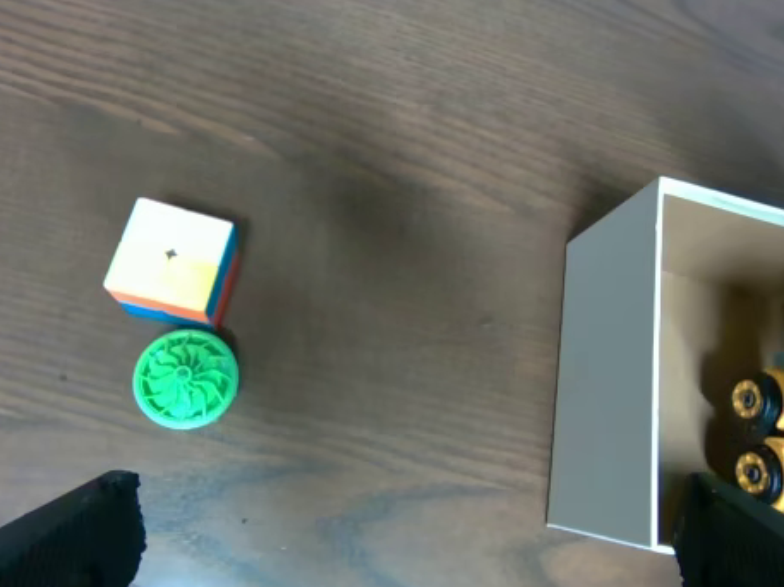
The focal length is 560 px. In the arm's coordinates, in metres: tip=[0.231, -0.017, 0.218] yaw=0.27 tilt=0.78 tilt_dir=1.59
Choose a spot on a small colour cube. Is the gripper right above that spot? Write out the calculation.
Small colour cube: at (174, 266)
Going straight down, the gripper lands at: (300, 481)
Gap right in the picture ≈ -0.071 m
Gap up in the picture ≈ 0.102 m
Picture right, in the arm's axes = (cos(yaw), sin(yaw)) = (cos(0.27), sin(0.27)) = (0.964, 0.267)
Picture up, in the arm's axes = (-sin(yaw), cos(yaw)) = (-0.267, 0.964)
Move = gap right × picture right + gap up × picture up = -0.071 × (0.964, 0.267) + 0.102 × (-0.267, 0.964) = (-0.096, 0.079) m
New position = tip + move = (0.231, -0.017) + (-0.096, 0.079) = (0.135, 0.062) m
Distance to move = √((-0.096)² + 0.079²) = 0.124 m
Lined up (within 0.02 m)? 0.124 ≥ 0.02, so no
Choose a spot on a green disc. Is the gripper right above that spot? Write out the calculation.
Green disc: at (184, 373)
Going straight down, the gripper lands at: (300, 481)
Gap right in the picture ≈ -0.064 m
Gap up in the picture ≈ 0.053 m
Picture right, in the arm's axes = (cos(yaw), sin(yaw)) = (cos(0.27), sin(0.27)) = (0.964, 0.267)
Picture up, in the arm's axes = (-sin(yaw), cos(yaw)) = (-0.267, 0.964)
Move = gap right × picture right + gap up × picture up = -0.064 × (0.964, 0.267) + 0.053 × (-0.267, 0.964) = (-0.076, 0.034) m
New position = tip + move = (0.231, -0.017) + (-0.076, 0.034) = (0.155, 0.017) m
Distance to move = √((-0.076)² + 0.034²) = 0.083 m
Lined up (within 0.02 m)? 0.083 ≥ 0.02, so no
